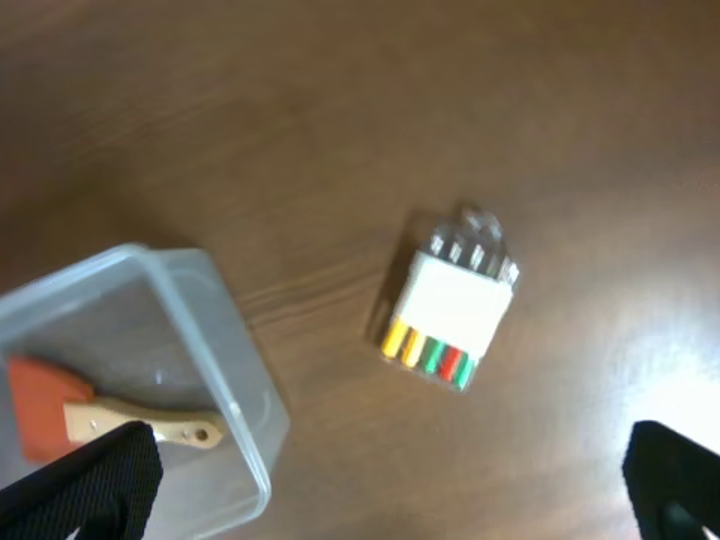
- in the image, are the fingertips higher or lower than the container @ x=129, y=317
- lower
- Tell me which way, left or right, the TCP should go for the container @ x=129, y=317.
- left
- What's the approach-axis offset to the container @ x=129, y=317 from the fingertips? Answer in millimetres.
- 266 mm
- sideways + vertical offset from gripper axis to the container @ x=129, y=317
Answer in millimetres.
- 207 mm left and 127 mm down
